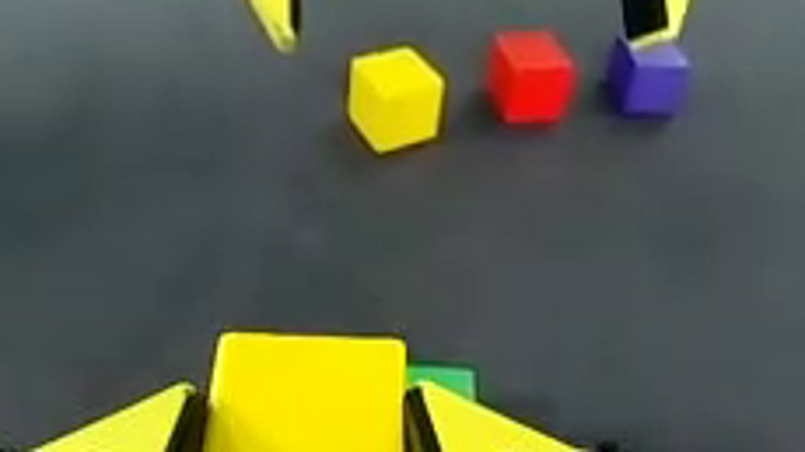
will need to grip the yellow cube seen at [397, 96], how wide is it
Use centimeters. approximately 4.1 cm
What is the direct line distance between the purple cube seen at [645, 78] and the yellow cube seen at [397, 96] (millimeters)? approximately 130 mm
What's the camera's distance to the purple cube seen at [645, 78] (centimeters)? approximately 33.8 cm
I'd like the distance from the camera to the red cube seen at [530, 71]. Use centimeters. approximately 32.5 cm
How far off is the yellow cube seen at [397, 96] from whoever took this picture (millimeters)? approximately 307 mm
